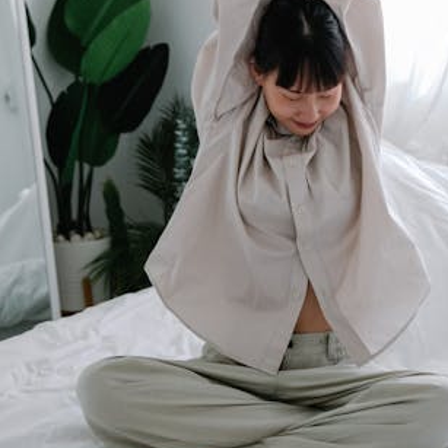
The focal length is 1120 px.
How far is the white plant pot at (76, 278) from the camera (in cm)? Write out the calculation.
Edges: (77, 235), (77, 312)
Actual span ≈ 23.9 cm
Apparent span = 312 - 235 = 77 px
Depth = focal length * actual span / apparent span = 1120 * 23.9 / 77 = 347.6 cm
